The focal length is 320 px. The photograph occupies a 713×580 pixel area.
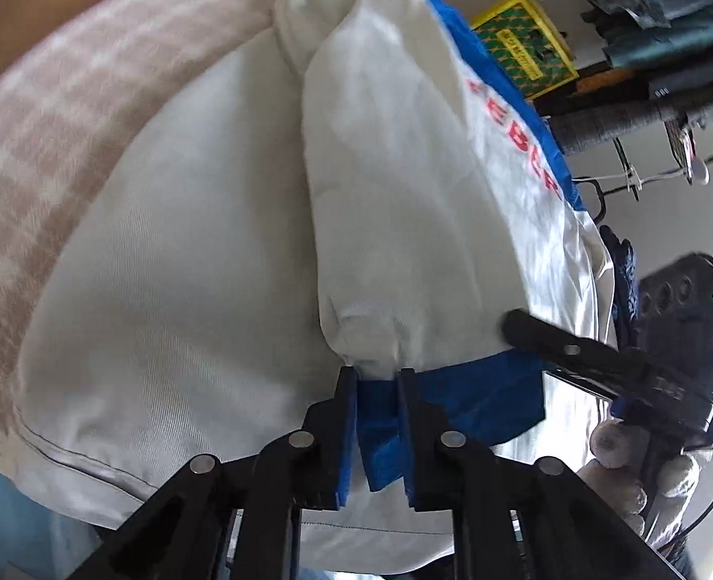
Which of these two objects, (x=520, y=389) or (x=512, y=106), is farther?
(x=512, y=106)

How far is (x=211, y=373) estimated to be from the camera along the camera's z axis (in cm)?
12.2

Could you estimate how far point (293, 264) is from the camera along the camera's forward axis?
157 mm

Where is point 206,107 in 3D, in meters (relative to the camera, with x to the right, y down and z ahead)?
(-0.085, -0.101, 0.144)

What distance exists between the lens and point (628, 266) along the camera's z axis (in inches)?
20.50

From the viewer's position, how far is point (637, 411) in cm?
10.5

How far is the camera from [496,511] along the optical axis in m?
0.050

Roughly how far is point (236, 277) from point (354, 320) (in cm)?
5.7

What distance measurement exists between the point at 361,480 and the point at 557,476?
102 mm

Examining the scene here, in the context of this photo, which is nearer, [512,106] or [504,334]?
[504,334]

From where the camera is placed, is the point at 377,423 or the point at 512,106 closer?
the point at 377,423

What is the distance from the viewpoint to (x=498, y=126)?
0.353 m

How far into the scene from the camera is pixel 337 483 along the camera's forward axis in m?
0.068

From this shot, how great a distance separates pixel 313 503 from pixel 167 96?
0.201 metres

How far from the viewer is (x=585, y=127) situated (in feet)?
2.334

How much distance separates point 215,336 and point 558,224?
0.463 m

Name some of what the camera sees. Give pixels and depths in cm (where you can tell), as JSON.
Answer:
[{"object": "yellow-green box", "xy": [523, 44], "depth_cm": 66.1}, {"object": "beige checked blanket", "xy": [33, 149]}, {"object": "large white garment", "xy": [205, 258], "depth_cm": 13.3}]

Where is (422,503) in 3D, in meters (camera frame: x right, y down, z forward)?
(0.015, 0.052, 0.065)
